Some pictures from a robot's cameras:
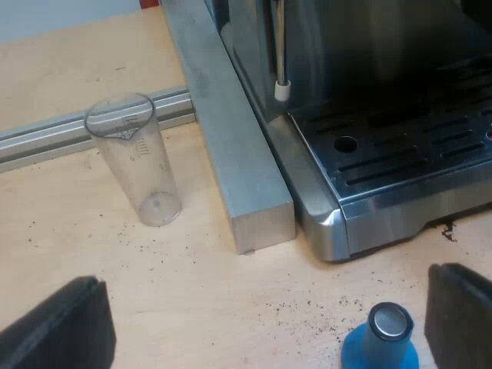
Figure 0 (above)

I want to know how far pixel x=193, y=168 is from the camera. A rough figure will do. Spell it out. Forty-seven centimetres.
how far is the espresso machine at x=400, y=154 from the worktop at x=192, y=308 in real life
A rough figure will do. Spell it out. Twenty centimetres.
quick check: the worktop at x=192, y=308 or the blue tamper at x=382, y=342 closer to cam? The blue tamper.
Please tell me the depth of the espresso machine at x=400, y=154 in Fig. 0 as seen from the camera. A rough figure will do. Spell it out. Thirty-seven centimetres.
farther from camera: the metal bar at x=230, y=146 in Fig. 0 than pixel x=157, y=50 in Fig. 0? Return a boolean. False
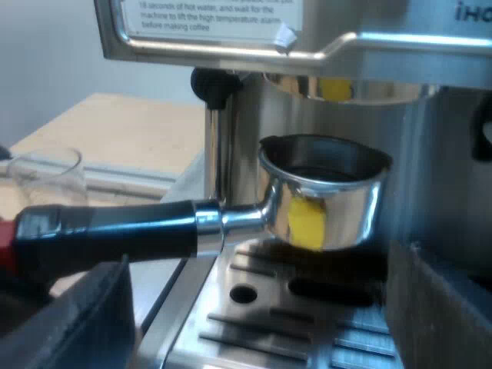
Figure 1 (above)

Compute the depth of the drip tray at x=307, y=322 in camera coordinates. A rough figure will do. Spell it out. Thirty centimetres.
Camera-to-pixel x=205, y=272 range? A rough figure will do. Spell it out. Thirty-four centimetres.
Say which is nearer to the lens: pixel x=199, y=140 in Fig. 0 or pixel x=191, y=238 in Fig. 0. Pixel x=191, y=238 in Fig. 0.
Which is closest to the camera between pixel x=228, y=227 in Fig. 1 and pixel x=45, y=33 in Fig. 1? Pixel x=228, y=227 in Fig. 1.
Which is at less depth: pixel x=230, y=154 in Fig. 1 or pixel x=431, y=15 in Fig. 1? Pixel x=431, y=15 in Fig. 1.
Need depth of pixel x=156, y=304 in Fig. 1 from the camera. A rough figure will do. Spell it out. Thirty-two centimetres.
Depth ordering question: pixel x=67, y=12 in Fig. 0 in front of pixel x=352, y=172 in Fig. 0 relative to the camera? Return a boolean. False
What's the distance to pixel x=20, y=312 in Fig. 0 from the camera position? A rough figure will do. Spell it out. Thirty-eight centimetres.
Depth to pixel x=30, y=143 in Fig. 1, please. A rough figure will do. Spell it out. Sixty-four centimetres.
